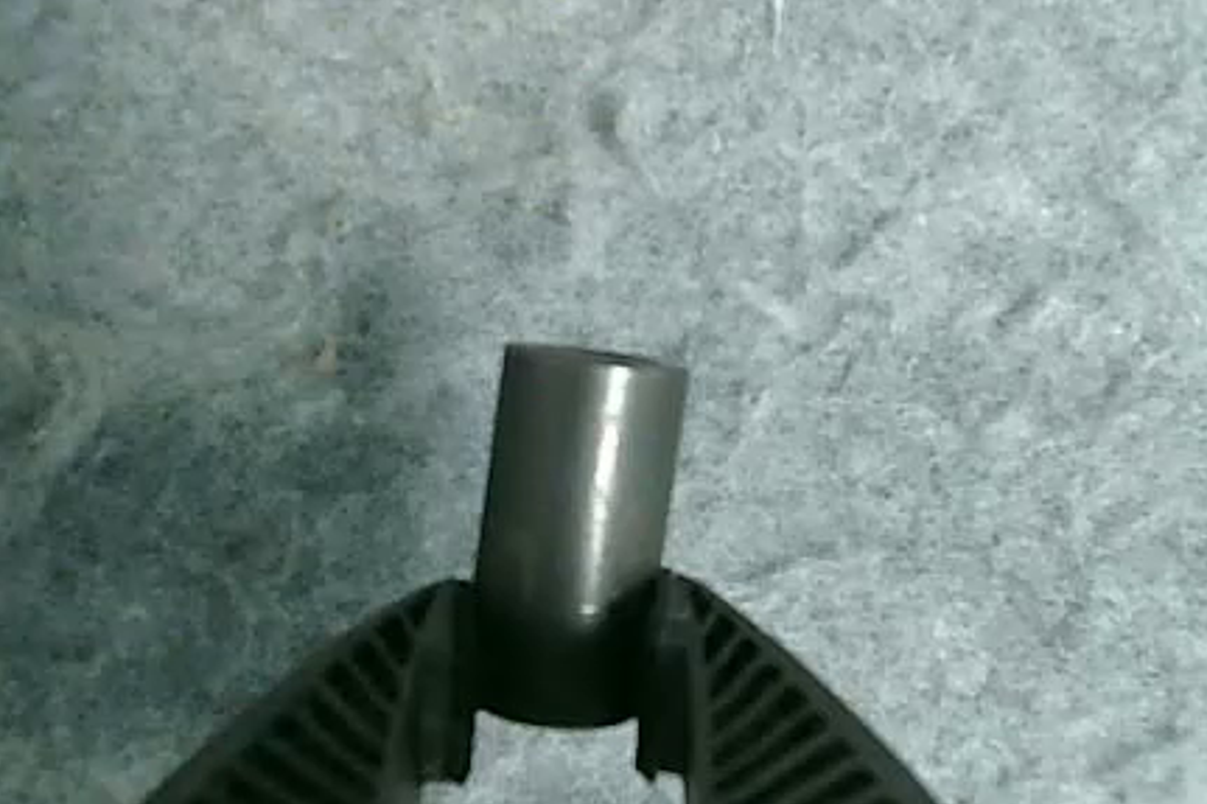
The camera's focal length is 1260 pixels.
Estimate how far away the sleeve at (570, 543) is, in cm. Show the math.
Actual size ~ 3.7 cm
Opposite edges: (545, 723), (598, 351)
Apparent size = sqrt((598 - 545)**2 + (723 - 351)**2) = 376 px
Distance from the camera = focal length * actual size / apparent size = 1260 * 3.7 / 376 = 12.4 cm
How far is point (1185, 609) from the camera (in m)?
0.19
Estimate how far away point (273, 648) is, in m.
0.17
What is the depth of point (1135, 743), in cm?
18.2
